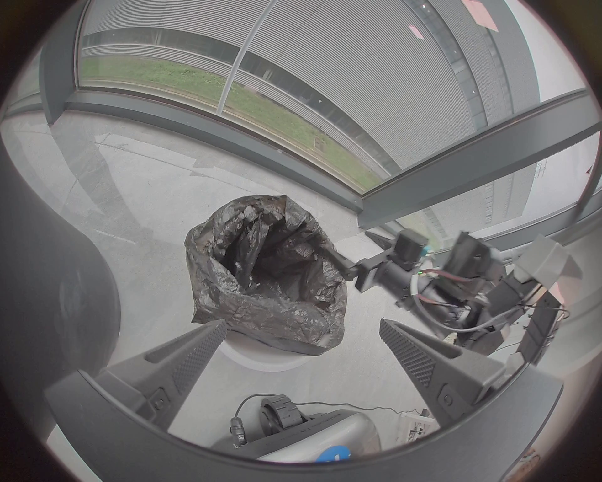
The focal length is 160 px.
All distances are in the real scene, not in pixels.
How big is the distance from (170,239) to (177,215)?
6.5cm

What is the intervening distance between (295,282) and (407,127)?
24.08 inches

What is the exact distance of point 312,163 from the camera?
613mm

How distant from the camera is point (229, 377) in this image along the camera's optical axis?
312 mm

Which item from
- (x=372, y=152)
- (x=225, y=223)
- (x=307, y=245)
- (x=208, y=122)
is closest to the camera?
(x=225, y=223)

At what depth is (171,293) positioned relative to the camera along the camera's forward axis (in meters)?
0.299

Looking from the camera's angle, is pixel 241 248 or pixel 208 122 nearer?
pixel 241 248

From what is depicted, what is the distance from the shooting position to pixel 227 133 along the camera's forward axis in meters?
0.435

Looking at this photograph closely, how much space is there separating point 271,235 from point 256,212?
58mm

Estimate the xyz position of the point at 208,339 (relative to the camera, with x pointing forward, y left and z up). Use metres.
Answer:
(0.071, 0.049, -0.051)

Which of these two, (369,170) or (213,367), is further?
(369,170)

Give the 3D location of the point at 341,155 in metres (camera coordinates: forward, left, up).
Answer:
(0.574, -0.154, 0.336)

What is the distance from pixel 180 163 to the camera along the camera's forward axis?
372mm

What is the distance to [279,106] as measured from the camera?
1.335 ft

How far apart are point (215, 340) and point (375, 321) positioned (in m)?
0.802

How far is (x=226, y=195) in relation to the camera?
43.9 cm

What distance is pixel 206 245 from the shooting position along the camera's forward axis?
16.7 cm

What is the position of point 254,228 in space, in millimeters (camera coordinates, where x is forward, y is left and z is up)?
(212, 63, 19)

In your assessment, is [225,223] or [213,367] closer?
[225,223]

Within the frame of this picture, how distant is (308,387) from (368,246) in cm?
65.8

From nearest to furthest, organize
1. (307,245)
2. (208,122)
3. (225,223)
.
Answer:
1. (225,223)
2. (307,245)
3. (208,122)

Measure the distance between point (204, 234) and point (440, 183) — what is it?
0.741 meters

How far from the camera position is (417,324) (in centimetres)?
99.8
